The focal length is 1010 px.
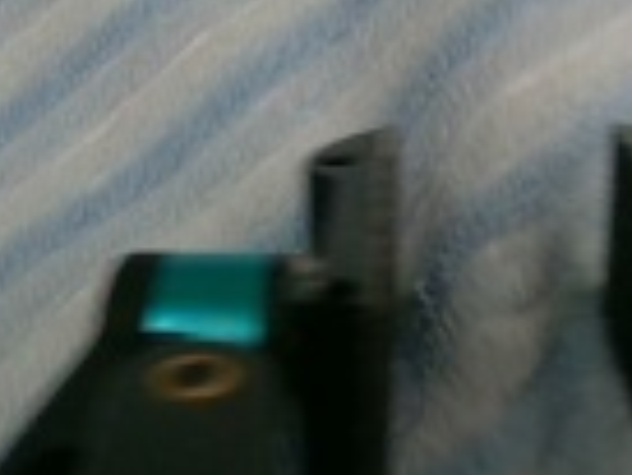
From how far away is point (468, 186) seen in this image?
111 mm

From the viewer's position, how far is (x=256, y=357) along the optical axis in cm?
7.1

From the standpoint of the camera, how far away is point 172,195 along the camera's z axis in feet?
0.386

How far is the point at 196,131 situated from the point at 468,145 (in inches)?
1.56

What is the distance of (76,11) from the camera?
0.468 ft

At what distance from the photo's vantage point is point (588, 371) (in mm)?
103

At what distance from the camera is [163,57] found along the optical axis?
13.9cm

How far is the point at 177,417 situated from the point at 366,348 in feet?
0.052

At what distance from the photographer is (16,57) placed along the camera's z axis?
0.142 meters

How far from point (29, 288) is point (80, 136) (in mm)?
25

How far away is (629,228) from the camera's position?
0.292ft

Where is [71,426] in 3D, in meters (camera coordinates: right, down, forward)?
(-0.016, 0.012, 0.069)

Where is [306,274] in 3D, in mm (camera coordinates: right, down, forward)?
(-1, 3, 77)

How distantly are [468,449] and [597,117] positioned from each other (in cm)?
4.0

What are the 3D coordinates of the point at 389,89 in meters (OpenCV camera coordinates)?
(0.009, -0.018, 0.122)

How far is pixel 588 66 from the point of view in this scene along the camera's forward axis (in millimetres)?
122
